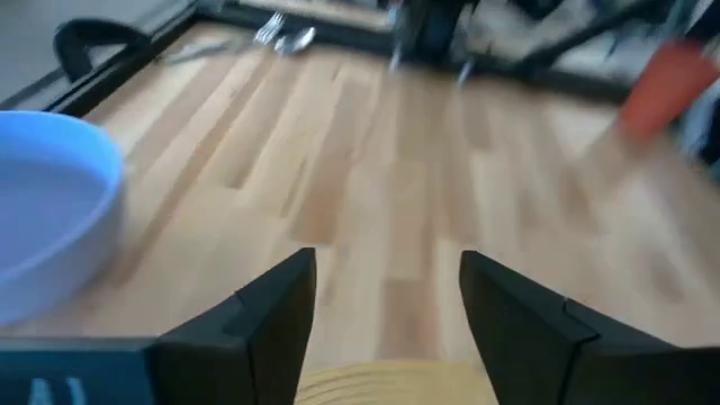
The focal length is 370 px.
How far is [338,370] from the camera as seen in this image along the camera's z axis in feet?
0.776

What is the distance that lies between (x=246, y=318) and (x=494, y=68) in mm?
613

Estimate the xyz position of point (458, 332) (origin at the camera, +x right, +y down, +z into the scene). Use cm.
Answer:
(7.1, 9.3, 26.9)

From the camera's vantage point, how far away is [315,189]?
0.349m

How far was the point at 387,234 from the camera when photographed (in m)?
0.324

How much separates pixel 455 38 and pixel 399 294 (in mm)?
467

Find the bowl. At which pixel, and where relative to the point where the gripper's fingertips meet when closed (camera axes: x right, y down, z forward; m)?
(51,203), offset (-0.241, -0.022, 0.158)

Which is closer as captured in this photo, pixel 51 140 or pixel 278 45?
pixel 51 140

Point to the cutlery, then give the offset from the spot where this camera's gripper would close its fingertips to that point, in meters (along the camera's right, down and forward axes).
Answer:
[271, 29], offset (-0.151, -0.294, 0.453)

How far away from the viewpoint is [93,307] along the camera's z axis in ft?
0.791

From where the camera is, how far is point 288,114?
1.410 ft

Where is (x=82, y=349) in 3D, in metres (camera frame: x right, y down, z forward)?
(-0.026, 0.013, 0.034)

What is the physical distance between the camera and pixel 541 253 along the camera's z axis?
33.6 cm

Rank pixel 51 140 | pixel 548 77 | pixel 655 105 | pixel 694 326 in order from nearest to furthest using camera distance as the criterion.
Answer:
pixel 51 140 → pixel 694 326 → pixel 655 105 → pixel 548 77

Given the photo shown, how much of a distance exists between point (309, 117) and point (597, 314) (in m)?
0.399

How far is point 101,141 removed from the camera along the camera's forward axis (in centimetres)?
24.1

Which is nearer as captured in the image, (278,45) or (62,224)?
(62,224)

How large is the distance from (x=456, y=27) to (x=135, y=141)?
1.491 feet

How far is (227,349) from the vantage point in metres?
0.048
